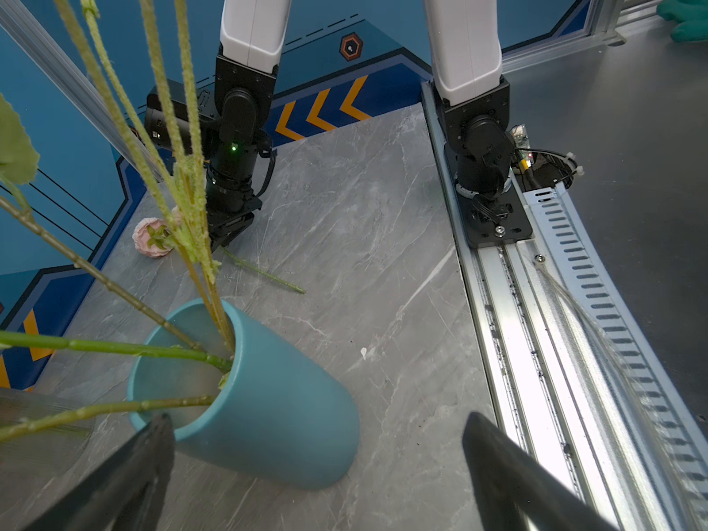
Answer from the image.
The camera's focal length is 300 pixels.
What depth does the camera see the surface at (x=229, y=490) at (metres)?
about 0.308 metres

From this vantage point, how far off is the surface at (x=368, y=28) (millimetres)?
about 561 millimetres

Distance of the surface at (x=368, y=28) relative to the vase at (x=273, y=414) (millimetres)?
about 638 millimetres

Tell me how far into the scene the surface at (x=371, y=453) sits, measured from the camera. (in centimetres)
about 30.0 centimetres

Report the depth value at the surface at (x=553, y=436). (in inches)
about 11.1 inches

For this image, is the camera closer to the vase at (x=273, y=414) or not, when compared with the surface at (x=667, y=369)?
yes

